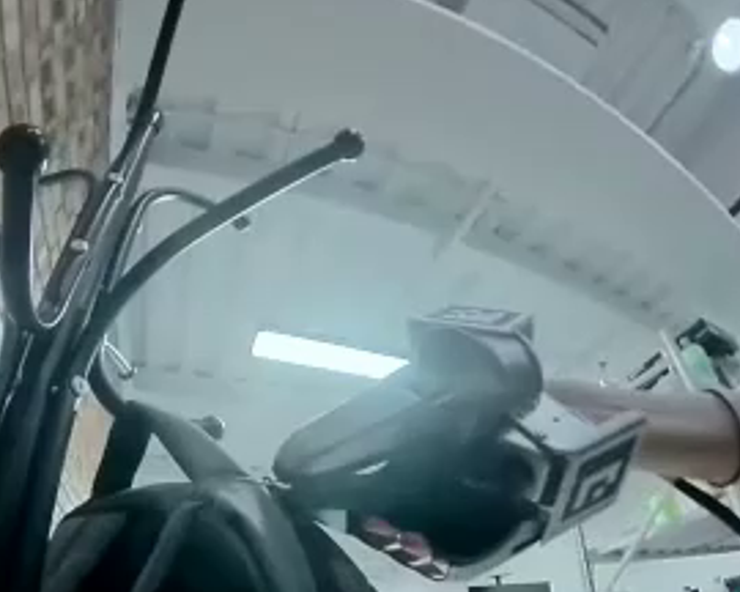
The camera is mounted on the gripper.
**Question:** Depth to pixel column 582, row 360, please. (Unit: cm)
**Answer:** Depth: 275.5 cm.

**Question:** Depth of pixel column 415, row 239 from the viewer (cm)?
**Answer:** That's 199.8 cm.

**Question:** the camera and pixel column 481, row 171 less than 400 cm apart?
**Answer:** yes

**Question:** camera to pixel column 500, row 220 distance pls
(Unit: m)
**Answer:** Somewhere near 2.001 m.

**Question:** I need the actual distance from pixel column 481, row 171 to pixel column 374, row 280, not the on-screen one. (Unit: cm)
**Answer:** Roughly 69.9 cm.

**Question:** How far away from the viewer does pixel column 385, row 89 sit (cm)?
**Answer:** It's roughly 152.6 cm from the lens.

